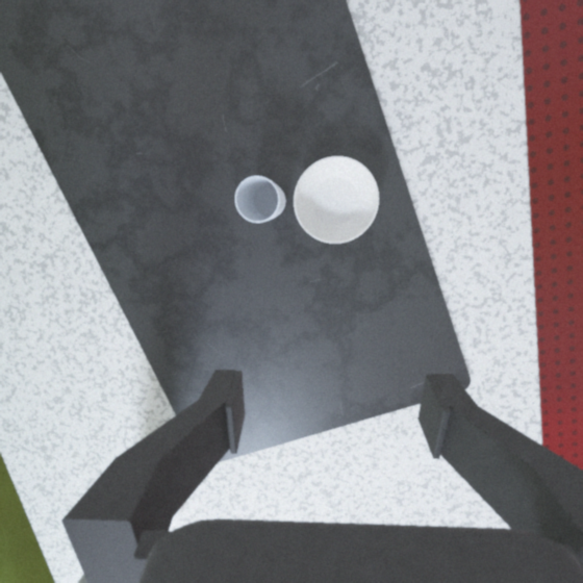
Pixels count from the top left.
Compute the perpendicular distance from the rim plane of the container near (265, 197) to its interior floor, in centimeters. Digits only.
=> 7
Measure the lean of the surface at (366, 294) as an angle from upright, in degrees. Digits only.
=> 90
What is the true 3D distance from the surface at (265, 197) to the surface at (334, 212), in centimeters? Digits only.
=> 7
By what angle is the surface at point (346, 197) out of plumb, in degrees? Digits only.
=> 90
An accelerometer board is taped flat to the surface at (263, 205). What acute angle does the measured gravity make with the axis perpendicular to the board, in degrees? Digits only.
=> 1
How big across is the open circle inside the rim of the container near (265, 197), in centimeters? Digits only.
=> 4
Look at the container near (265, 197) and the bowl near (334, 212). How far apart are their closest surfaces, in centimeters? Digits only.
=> 1
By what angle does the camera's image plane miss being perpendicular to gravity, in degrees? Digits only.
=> 15
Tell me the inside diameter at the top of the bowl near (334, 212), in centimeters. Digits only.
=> 8
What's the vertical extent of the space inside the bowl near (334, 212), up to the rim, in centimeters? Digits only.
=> 2
